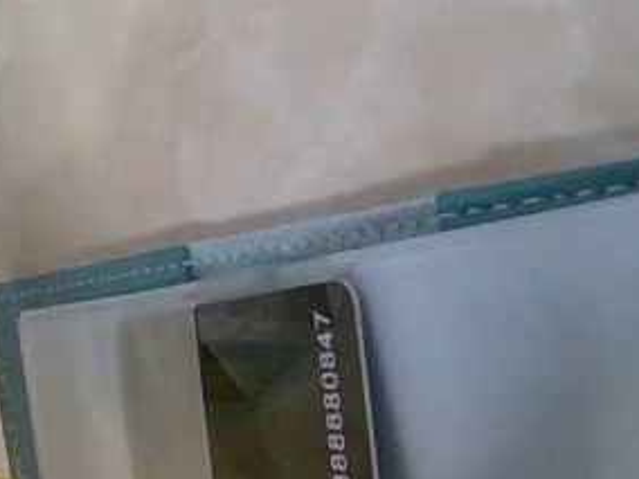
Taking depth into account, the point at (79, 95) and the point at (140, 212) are 2 centimetres apart.
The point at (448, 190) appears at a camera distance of 10 centimetres.
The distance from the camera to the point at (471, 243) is 10 centimetres.
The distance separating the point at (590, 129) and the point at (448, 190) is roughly 2 centimetres.
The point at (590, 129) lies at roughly 9 centimetres from the camera.
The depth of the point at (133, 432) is 14 centimetres.
